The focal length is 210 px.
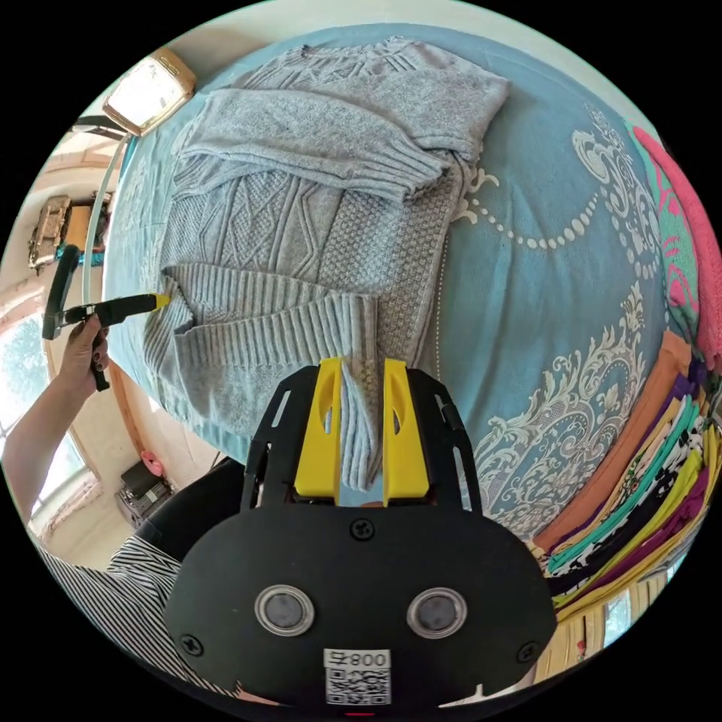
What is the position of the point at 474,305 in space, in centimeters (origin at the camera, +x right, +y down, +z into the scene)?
(13.1, -7.2, 22.1)

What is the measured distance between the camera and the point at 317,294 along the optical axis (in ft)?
0.794

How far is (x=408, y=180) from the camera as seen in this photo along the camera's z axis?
158 mm

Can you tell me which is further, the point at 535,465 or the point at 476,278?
the point at 535,465

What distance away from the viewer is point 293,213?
0.224 metres

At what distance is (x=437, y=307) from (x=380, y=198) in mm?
149

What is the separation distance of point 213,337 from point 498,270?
41.9 centimetres

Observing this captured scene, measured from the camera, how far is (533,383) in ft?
0.740

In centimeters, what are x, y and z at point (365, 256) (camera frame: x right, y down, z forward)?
(0.2, -12.9, 22.6)

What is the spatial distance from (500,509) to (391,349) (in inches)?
14.70

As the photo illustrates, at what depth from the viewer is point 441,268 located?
0.220 m

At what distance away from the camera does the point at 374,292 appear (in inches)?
8.84

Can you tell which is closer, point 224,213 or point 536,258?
point 536,258

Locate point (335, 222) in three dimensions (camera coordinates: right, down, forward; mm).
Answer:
(-35, -178, 222)

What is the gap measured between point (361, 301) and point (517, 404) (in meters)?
0.246

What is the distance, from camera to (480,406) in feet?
0.830

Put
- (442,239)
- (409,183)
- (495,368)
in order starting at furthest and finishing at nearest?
(495,368), (442,239), (409,183)

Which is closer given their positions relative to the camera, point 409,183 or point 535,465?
point 409,183

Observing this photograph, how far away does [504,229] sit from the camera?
0.185 m

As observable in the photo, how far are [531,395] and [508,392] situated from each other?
38 millimetres

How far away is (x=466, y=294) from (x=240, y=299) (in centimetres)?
31.1

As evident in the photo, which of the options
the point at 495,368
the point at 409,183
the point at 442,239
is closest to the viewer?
the point at 409,183

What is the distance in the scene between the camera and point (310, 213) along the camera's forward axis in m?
0.221
